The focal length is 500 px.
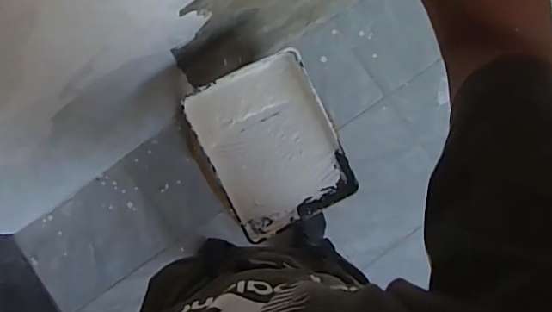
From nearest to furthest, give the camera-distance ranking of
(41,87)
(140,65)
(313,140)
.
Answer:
(41,87), (140,65), (313,140)

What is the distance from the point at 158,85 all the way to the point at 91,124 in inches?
6.98

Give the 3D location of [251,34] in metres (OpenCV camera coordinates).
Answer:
(-0.061, -0.303, 1.258)

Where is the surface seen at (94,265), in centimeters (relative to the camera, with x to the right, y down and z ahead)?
(-52.6, 31.5, 146.0)

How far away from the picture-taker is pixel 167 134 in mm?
1541

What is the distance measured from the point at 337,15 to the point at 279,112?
605mm

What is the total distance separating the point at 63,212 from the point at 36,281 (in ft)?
0.687

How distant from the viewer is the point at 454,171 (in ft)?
1.050

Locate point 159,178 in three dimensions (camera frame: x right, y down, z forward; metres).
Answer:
(-0.354, 0.069, 1.534)

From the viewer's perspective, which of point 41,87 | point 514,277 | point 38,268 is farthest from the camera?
point 38,268

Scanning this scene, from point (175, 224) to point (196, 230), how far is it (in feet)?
0.230

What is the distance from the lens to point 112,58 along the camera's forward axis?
0.902 meters

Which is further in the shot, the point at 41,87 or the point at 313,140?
the point at 313,140

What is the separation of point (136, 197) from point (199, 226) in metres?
0.211

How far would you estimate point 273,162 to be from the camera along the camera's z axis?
1106 millimetres

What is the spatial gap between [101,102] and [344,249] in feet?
2.995

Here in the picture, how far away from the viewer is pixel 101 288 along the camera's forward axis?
57.22 inches

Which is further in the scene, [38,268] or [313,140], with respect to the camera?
[38,268]

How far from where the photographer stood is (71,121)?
1.023 metres

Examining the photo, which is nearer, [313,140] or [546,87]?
[546,87]

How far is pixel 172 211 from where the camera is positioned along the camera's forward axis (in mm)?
1521

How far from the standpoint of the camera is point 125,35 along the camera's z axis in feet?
2.787

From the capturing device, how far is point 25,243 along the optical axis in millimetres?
1478
